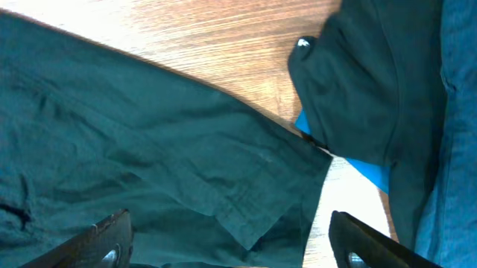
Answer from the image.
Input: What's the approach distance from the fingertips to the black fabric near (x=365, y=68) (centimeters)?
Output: 17.8 centimetres
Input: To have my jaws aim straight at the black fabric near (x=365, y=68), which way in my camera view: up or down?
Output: up
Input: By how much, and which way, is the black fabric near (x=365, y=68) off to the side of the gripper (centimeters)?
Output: right by 13.0 centimetres
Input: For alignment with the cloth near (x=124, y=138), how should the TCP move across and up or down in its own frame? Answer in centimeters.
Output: left by 13.1 centimetres, down by 5.1 centimetres
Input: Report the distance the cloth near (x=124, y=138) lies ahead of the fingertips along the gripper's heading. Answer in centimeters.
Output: 18.0 centimetres
